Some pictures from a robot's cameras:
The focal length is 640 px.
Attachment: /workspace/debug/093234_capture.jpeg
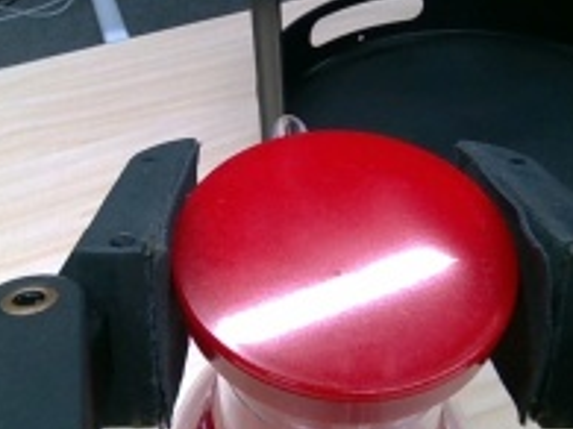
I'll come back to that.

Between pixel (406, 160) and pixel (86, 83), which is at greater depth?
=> pixel (86, 83)
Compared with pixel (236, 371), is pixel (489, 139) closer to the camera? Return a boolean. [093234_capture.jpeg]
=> false
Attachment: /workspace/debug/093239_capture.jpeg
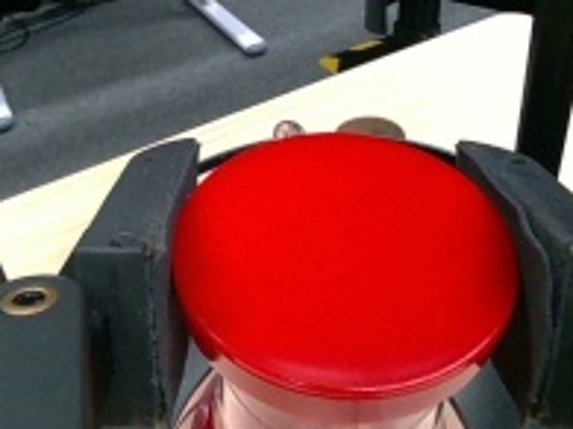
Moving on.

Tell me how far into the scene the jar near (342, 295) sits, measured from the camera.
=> 0.077 m
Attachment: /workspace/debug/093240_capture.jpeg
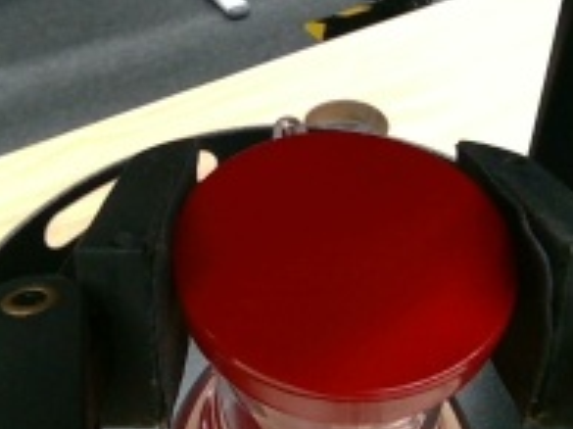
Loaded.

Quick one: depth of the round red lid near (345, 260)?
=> 0.081 m
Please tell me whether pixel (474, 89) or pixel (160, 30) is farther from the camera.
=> pixel (160, 30)
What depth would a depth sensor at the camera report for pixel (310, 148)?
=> 0.097 m
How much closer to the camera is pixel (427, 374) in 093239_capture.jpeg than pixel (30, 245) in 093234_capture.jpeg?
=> 0.236 m
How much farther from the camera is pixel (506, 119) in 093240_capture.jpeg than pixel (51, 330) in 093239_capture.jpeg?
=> 0.317 m
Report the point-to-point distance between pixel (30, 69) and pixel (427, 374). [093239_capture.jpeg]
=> 1.962 m
